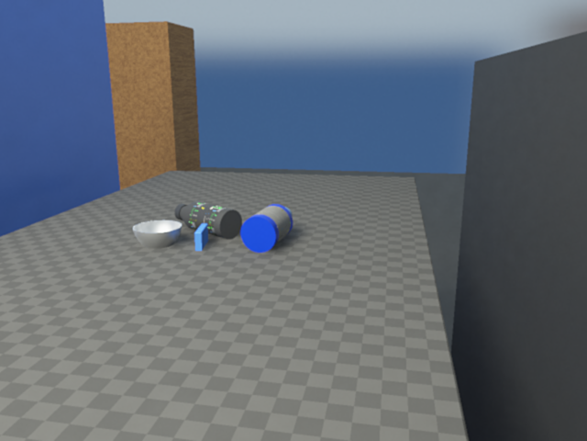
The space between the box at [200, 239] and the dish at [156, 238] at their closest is 1.2 inches.
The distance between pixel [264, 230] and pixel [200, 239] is 4.0 inches.
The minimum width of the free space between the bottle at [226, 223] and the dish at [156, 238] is 1.3 inches.
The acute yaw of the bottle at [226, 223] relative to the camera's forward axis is 49 degrees.
